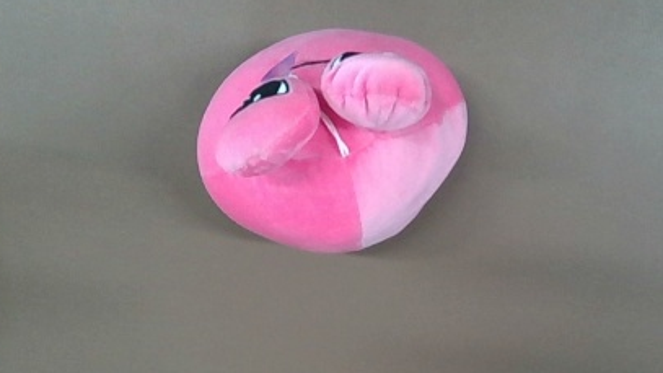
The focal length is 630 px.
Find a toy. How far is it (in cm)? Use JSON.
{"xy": [336, 131], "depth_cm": 34.4}
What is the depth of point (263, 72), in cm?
36.5
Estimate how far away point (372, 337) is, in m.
0.55
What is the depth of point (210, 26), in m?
0.47
